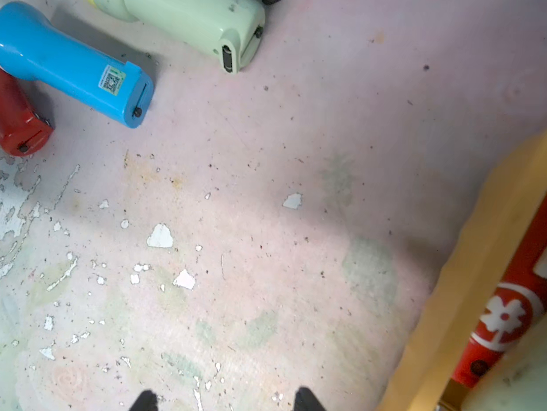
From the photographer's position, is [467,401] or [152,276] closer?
[467,401]

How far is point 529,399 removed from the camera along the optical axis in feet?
0.456

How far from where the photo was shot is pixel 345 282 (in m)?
0.205

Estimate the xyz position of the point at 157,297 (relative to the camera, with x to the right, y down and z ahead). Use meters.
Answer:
(-0.089, 0.066, 0.212)

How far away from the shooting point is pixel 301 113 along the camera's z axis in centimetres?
21.2

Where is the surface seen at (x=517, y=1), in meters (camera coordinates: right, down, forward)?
(0.133, -0.106, 0.208)

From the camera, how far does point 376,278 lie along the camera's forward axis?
0.670ft

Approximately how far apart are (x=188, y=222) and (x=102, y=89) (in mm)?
103

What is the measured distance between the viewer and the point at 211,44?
186 mm

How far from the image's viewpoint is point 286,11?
0.216m

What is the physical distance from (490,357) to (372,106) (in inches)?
5.61

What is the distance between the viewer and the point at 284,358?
0.205 meters

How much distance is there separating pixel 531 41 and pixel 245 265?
20.4 cm

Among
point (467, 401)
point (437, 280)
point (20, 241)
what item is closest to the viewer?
point (467, 401)

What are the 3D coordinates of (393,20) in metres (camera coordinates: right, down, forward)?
(0.071, -0.106, 0.211)

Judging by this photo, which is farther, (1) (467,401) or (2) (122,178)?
(2) (122,178)

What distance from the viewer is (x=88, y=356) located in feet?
0.700

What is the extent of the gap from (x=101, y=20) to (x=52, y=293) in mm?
212

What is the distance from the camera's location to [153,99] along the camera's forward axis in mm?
219

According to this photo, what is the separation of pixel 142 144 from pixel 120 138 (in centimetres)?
2.0

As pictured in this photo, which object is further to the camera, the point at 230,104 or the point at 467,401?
the point at 230,104

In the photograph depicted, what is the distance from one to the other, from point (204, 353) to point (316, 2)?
237 mm

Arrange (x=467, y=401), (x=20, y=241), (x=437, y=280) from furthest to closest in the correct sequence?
(x=20, y=241) > (x=437, y=280) > (x=467, y=401)
